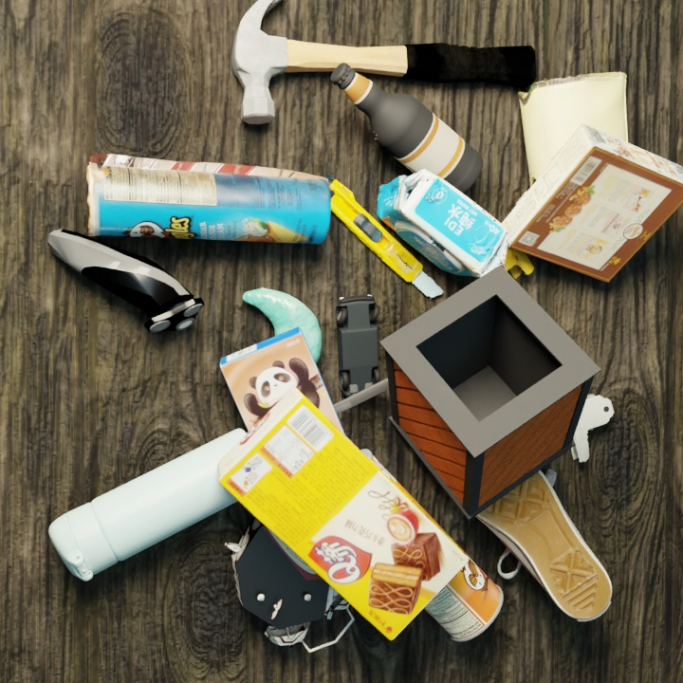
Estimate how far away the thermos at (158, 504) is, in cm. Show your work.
Edges: (49, 538), (245, 435)
True span parallel to the image plane ≈ 21.5 cm
Span in pixels = √((245 - 49)² + (538 - 435)²) = 221 px
Focal length ≈ 870 px
Depth = focal length · true span / span in pixels = 870 · 21.5 / 221 = 84.6 cm
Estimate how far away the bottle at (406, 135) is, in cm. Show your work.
Edges: (333, 69), (472, 185)
True span parallel to the image plane ≈ 18.5 cm
Span in pixels = √((472 - 333)² + (185 - 69)²) = 181 px
Depth = focal length · true span / span in pixels = 870 · 18.5 / 181 = 88.9 cm
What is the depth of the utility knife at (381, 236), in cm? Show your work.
Edges: (329, 186), (437, 297)
True span parallel to the image plane ≈ 16.5 cm
Span in pixels = √((437 - 329)² + (297 - 186)²) = 155 px
Depth = focal length · true span / span in pixels = 870 · 16.5 / 155 = 92.6 cm
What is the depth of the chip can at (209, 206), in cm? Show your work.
Edges: (87, 195), (330, 204)
True span parallel to the image plane ≈ 23.7 cm
Span in pixels = √((330 - 87)² + (204 - 195)²) = 243 px
Depth = focal length · true span / span in pixels = 870 · 23.7 / 243 = 84.9 cm
